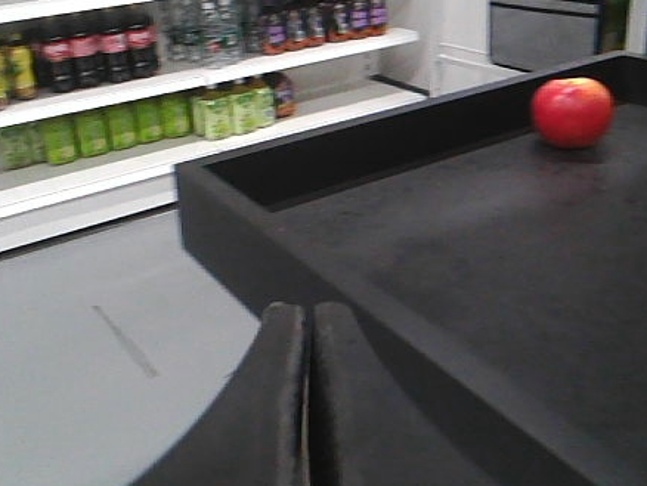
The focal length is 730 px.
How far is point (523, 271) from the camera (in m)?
0.668
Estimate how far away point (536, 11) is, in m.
2.120
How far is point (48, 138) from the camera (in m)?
2.456
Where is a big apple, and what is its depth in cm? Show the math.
Pixel: (570, 110)
Edges: (572, 79), (572, 148)
Apparent size = 148 - 79 = 69 px
Physical size ≈ 8.7 cm
Depth = focal length × physical size / apparent size = 730 × 8.7 / 69 = 92.0 cm
